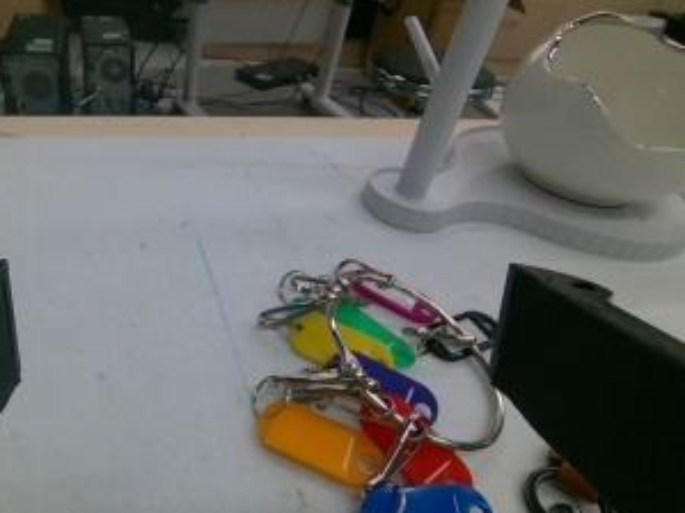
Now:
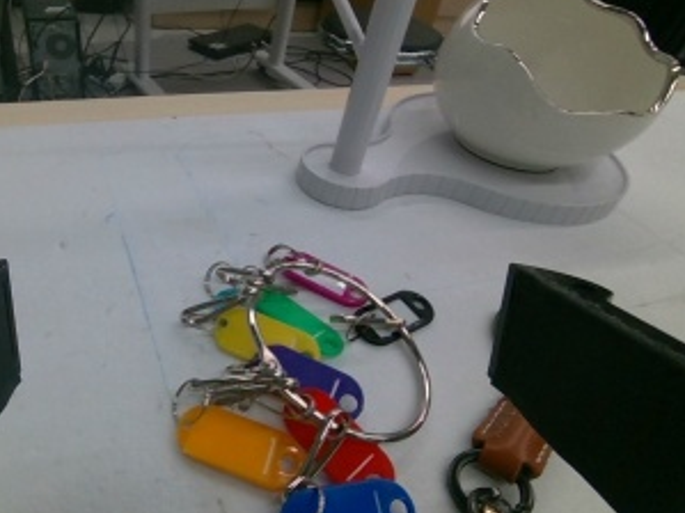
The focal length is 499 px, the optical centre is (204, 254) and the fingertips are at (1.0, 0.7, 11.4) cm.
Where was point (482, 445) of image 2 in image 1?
[559, 464]
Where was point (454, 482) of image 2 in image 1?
[532, 496]
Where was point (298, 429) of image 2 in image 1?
[376, 430]
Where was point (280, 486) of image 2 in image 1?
[359, 483]
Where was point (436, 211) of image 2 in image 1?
[501, 239]
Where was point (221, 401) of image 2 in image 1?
[299, 399]
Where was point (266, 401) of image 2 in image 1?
[344, 402]
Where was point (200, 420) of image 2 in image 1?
[280, 414]
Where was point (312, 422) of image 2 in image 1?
[392, 424]
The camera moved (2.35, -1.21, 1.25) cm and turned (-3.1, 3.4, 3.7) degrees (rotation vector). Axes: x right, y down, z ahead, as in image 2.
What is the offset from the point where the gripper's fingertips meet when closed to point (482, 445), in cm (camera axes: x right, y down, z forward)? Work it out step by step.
Same point in image 1: (559, 464)
Lens distortion: small
Corrected for the turn = (559, 464) rotated by (3.1, -3.4, -3.7) degrees = (521, 405)
Parallax in y = 405 − 445 = -40 px
Pixels from centre = 405 − 254 = 151 px
Depth = (focal length × move down − pixels from centre × move ahead) / parallax = (499 × (-1.21) − 151 × 1.25) / (-40) = (-603.79 − 188.75) / (-40) = -792.54 / (-40) = 19.8 cm
Right of the camera ≈ 11.2 cm
Down from the camera ≈ 7.7 cm
From the fingertips = (right, down, depth) − fingertips = (11.2, 7.7, 19.8) − (1.0, 0.7, 11.4) = (10.2, 7.0, 8.4) cm
Is that point where the fingertips would close? no
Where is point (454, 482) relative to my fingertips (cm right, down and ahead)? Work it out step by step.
Same point in image 1: (532, 496)
Lens distortion: small
Corrected for the turn = (532, 496) rotated by (3.1, -3.4, -3.7) degrees = (497, 436)
Parallax in y = 436 − 482 = -46 px
Pixels from centre = 436 − 254 = 182 px
Depth = (focal length × move down − pixels from centre × move ahead) / parallax = (499 × (-1.21) − 182 × 1.25) / (-46) = (-603.79 − 227.5) / (-46) = -831.29 / (-46) = 18.1 cm
Right of the camera ≈ 9.2 cm
Down from the camera ≈ 8.4 cm
From the fingertips = (right, down, depth) − fingertips = (9.2, 8.4, 18.1) − (1.0, 0.7, 11.4) = (8.2, 7.7, 6.7) cm
Is that point where the fingertips would close? no
